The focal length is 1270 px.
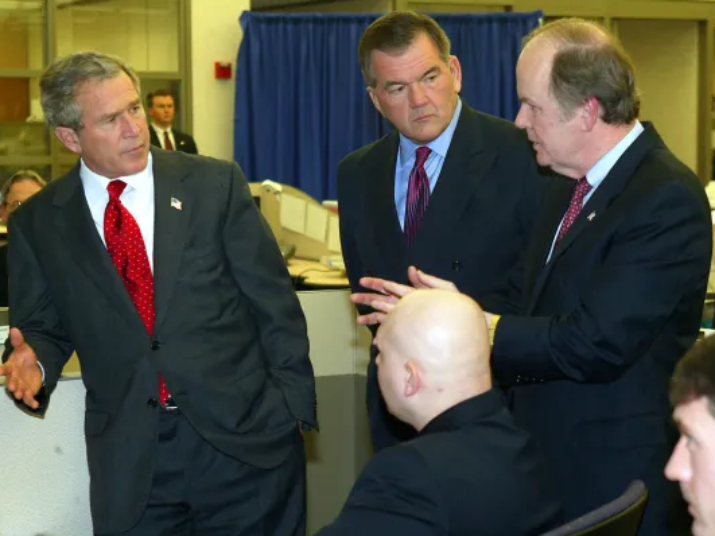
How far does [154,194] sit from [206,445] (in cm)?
57

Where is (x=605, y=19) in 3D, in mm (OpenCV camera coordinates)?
(2282, -2288, 11696)

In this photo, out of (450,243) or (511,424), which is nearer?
(511,424)

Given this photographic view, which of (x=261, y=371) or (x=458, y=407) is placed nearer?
(x=458, y=407)

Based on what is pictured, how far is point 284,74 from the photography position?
10381 millimetres

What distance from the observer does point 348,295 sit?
4020 mm

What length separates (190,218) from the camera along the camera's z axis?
285 cm

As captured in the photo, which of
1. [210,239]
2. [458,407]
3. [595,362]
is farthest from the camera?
[210,239]

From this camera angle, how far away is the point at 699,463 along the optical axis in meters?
1.35

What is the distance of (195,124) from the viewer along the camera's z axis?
1048 centimetres

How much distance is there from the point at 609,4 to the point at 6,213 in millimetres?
7691

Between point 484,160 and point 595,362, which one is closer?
point 595,362

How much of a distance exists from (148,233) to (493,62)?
8016mm

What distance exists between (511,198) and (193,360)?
863mm

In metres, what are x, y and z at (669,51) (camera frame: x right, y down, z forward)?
(3.06, -2.12, 12.45)

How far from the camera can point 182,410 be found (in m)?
2.78

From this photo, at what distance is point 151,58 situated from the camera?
10547mm

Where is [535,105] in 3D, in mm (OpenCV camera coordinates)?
(349, -318, 2493)

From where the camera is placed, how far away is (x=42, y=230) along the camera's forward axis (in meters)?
2.87

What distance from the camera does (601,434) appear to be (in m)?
2.47

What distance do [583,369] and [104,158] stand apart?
3.80 feet

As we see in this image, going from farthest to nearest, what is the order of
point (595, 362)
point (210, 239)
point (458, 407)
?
point (210, 239), point (595, 362), point (458, 407)

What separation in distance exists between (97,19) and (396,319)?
8801 mm
